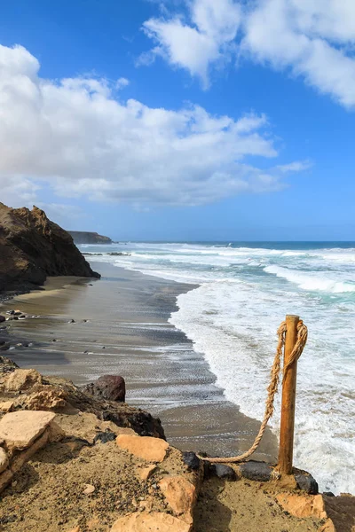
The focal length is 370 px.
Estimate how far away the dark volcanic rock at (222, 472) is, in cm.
346.7
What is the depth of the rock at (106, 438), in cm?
358.4
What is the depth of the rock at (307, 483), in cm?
329.8
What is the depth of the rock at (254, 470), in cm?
349.2
